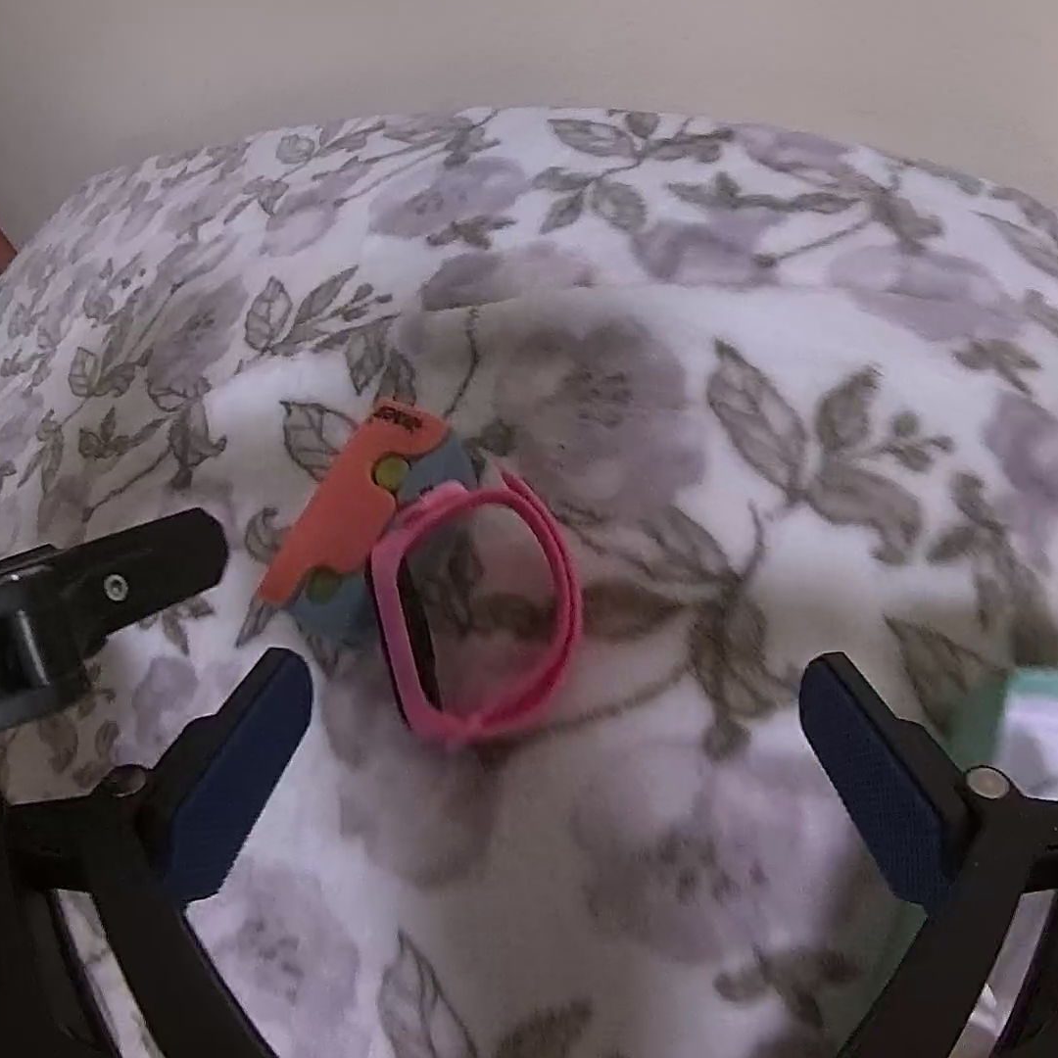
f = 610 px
Edge to edge, how wide is the pink watch @ (x=515, y=710)?
Around 4.9 centimeters across.
